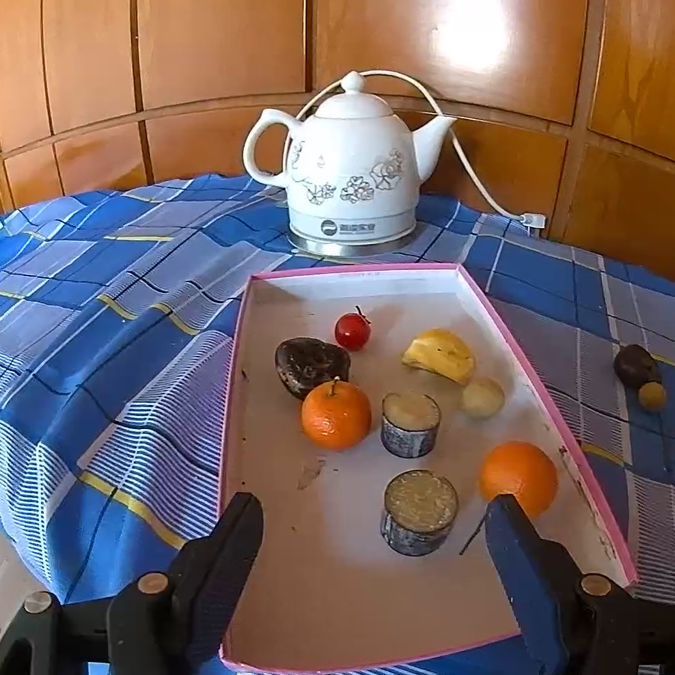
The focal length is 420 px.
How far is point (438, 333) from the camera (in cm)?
27.6
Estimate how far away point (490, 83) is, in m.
0.419
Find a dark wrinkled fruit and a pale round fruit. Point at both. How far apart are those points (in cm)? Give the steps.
Dark wrinkled fruit: at (309, 363), depth ≈ 25.2 cm
Pale round fruit: at (484, 397), depth ≈ 24.8 cm
Offset across the image ≈ 10.8 cm
Depth offset = 25.2 - 24.8 = 0.4 cm
Straight-line distance = sqrt(offset across the image^2 + depth offset^2) = sqrt(10.8^2 + 0.4^2) = 10.8 cm
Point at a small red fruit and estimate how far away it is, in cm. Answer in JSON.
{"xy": [352, 331], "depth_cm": 29.5}
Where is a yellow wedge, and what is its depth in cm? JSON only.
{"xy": [438, 356], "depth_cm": 26.8}
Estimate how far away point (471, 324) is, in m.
0.332
